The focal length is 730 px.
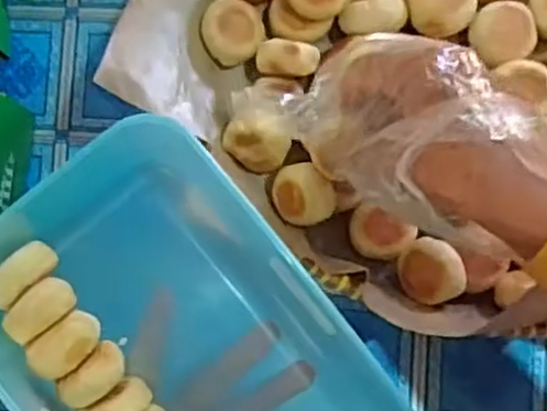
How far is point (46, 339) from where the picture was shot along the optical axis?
1.173ft

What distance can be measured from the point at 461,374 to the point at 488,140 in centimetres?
24.4

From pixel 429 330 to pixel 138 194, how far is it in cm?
19.1

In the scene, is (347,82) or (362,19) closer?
(347,82)

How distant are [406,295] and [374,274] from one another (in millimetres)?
24

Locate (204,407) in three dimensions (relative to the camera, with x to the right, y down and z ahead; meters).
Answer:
(-0.039, 0.114, 0.408)

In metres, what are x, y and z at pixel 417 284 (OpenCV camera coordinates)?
(0.085, 0.049, 0.463)

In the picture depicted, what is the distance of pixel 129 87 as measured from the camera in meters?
0.444

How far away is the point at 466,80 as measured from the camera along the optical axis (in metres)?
0.381

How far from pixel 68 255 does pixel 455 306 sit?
236mm

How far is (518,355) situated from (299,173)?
227 mm

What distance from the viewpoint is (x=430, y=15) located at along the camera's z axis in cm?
49.6

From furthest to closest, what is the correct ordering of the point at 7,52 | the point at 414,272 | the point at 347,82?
the point at 7,52
the point at 414,272
the point at 347,82

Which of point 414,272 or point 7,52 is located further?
point 7,52

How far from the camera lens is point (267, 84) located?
486mm

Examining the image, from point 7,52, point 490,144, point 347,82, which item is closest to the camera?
point 490,144

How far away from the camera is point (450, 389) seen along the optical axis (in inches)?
21.60

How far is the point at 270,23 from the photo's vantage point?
50.3cm

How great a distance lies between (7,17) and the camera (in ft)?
1.866

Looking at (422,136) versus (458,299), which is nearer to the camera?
(422,136)

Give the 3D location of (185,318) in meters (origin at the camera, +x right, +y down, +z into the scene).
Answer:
(-0.050, 0.065, 0.414)

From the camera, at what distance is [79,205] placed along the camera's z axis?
15.00 inches

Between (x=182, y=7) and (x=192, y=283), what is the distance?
18.6 cm
